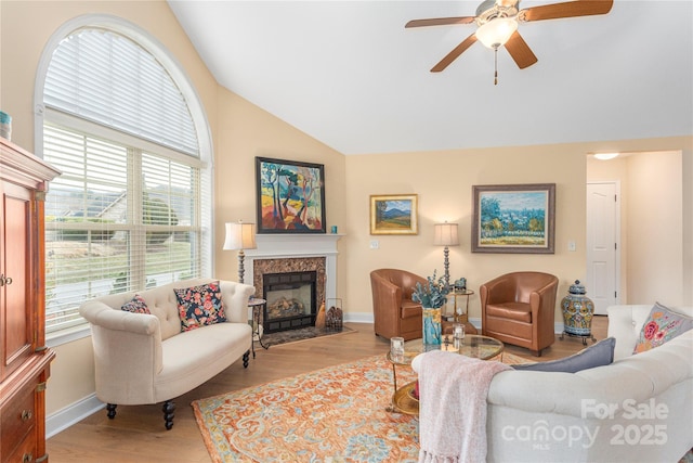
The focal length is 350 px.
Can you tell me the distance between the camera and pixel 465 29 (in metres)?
3.13

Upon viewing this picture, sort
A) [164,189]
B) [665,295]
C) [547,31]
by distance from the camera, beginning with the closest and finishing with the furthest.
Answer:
1. [547,31]
2. [164,189]
3. [665,295]

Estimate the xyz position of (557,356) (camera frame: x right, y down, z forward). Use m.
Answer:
(2.27, 1.34, 3.73)

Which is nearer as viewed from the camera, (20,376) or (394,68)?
(20,376)

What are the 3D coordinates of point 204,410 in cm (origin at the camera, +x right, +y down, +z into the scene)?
(-106, 133, 258)

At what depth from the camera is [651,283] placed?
4.90 metres

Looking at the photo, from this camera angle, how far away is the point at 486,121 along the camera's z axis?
436cm

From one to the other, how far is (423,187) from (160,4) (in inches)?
146

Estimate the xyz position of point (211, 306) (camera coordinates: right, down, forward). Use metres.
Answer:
(-1.30, 0.72, 3.35)

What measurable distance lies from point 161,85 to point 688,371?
14.7 feet

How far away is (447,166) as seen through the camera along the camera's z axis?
16.2 feet

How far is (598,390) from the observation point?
3.89 feet

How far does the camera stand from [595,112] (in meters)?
3.99

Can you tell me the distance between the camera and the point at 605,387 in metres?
1.20

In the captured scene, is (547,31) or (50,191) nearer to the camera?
(50,191)

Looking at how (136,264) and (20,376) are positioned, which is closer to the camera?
(20,376)

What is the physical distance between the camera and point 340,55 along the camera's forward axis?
3588mm

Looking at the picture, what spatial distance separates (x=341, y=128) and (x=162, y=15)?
2298 millimetres

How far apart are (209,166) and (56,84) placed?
1.77m

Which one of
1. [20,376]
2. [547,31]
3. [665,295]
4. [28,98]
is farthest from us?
[665,295]

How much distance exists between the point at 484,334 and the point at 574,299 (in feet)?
4.00

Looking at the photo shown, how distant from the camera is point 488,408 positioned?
130cm

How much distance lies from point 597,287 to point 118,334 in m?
6.55
